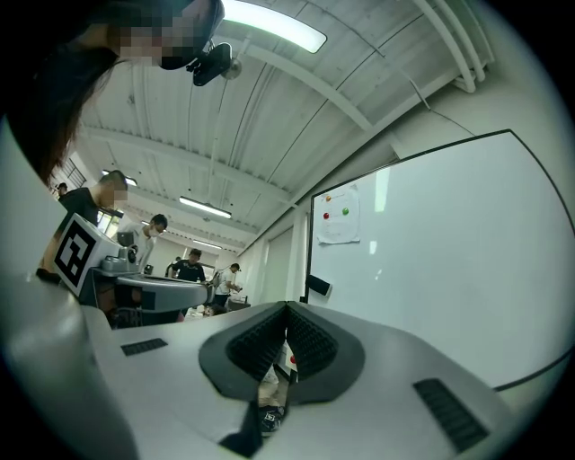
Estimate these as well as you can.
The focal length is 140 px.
Prompt: What distance is the spot at pixel (297, 111) from the camera at?
Response: 1.21 m

Prompt: distance camera the spot at pixel (276, 237)
Response: 3.67 m

Prompt: Estimate the camera's range to the spot at pixel (247, 162).
Response: 1.92 m

Prompt: How much distance separates the camera from the spot at pixel (239, 160)?
Response: 1.90 m

